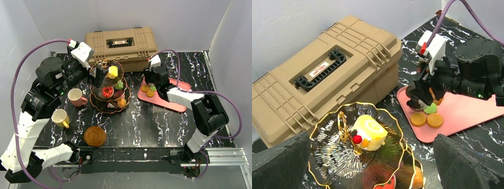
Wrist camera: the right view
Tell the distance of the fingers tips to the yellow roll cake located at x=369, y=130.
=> Approximately 191 millimeters.
